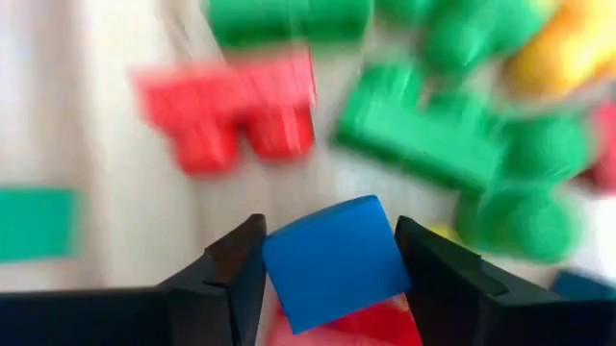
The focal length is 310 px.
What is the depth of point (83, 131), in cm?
14.3
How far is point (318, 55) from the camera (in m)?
0.15
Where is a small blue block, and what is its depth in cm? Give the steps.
Pixel: (332, 258)
Opposite edges: (274, 286), (394, 238)
Size in pixels = sqrt((394 - 274)^2 + (286 - 238)^2) = 129 px
Real size ≈ 3.5 cm
Depth = focal length * real size / size in pixels = 310 * 3.5 / 129 = 8.4 cm
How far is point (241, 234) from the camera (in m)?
0.09
